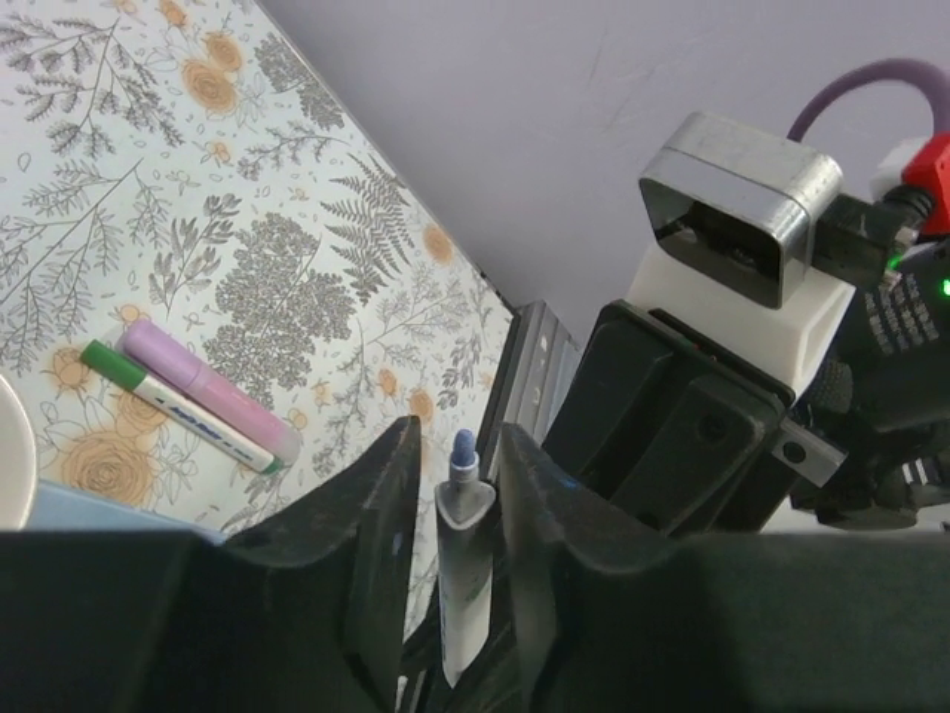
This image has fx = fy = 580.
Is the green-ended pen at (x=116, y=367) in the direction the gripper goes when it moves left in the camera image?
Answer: Yes.
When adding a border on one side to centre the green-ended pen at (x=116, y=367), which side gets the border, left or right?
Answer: Left.
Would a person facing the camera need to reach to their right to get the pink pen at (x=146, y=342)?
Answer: Yes.
